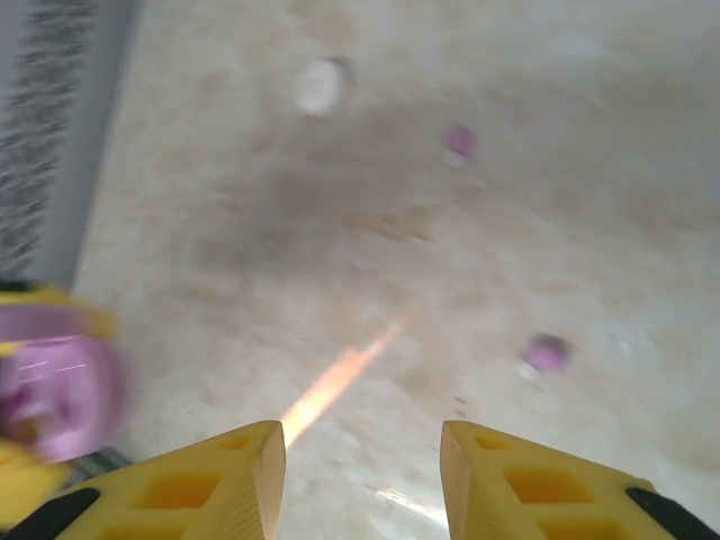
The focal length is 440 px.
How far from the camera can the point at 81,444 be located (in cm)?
13.6

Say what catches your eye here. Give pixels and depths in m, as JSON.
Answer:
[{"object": "white disc", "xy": [320, 86], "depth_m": 0.380}]

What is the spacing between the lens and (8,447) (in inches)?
5.54

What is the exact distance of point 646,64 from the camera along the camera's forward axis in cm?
25.8

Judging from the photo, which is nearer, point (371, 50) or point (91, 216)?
point (371, 50)

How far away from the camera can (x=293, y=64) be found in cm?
43.5

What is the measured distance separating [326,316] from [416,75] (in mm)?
205

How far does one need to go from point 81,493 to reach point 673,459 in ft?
0.859

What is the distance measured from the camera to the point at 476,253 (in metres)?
0.298

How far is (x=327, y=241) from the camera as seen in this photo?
0.372 m

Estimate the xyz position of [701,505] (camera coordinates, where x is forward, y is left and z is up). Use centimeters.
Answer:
(21.3, -16.6, -11.2)

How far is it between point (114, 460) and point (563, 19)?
0.597 m

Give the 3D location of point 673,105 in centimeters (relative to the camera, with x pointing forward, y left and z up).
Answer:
(24.7, -17.7, 9.6)

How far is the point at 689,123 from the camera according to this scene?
242 mm

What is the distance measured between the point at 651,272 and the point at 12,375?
0.974 ft

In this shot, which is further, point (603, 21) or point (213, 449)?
point (603, 21)

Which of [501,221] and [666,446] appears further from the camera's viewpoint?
[501,221]

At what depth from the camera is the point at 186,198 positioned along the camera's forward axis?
1.640ft
